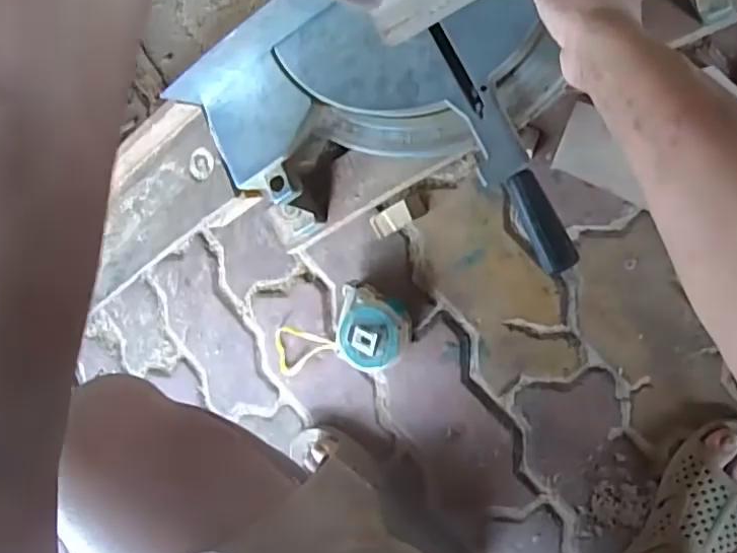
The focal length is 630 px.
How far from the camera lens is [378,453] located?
663 millimetres

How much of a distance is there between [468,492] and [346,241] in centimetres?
29.3

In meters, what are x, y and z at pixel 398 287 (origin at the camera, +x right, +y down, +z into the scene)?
(0.030, 0.011, 0.629)

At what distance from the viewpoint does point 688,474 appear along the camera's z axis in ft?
1.644

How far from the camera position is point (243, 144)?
557mm

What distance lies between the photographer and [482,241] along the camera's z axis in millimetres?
585

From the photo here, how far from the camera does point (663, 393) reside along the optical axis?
1.764 feet

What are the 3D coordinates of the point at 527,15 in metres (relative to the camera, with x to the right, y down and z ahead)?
(0.112, -0.201, 0.436)

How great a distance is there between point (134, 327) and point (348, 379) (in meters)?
0.335

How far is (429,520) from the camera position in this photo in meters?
0.655

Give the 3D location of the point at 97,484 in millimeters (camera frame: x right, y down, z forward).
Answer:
(-157, 110, 316)

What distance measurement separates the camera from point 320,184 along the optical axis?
0.624 m

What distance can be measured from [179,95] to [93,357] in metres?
0.483

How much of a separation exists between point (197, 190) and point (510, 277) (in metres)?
0.314

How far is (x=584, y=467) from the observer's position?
22.49 inches

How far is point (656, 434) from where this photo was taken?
54.6 centimetres

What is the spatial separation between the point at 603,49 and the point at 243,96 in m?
0.337

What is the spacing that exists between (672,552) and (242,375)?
1.671ft
